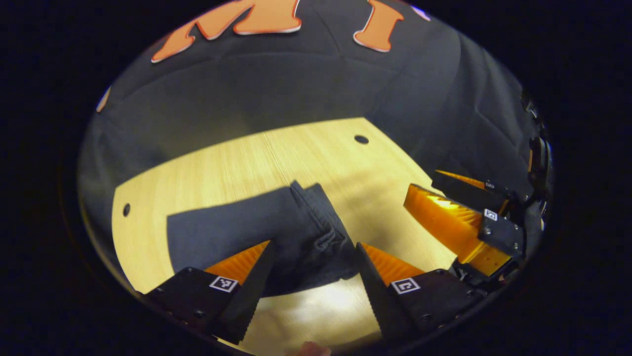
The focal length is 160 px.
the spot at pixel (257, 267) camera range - 10.6 centimetres
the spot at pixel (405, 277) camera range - 7.6 centimetres
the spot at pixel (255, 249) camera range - 13.5 centimetres
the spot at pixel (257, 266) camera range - 10.9 centimetres
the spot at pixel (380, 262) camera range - 10.7 centimetres
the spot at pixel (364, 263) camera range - 12.0 centimetres
